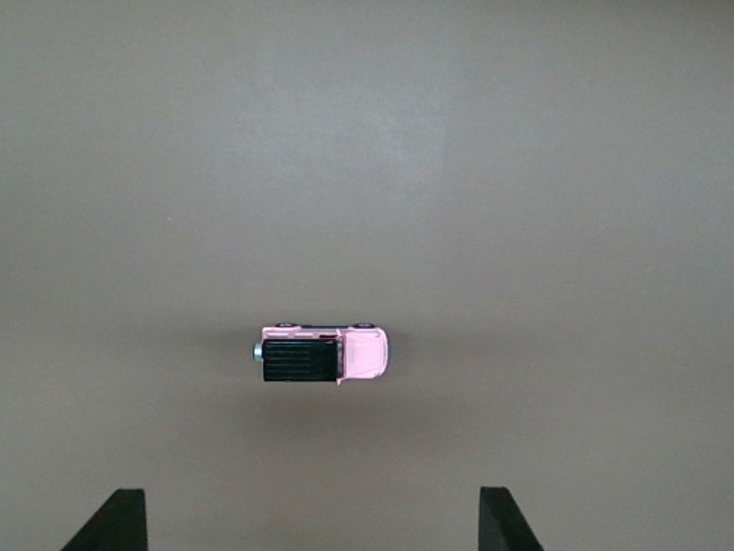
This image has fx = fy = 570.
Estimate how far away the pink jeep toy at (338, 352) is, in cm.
55.7
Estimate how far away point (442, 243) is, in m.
0.585
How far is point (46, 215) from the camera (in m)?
0.578
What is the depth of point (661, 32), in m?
0.562
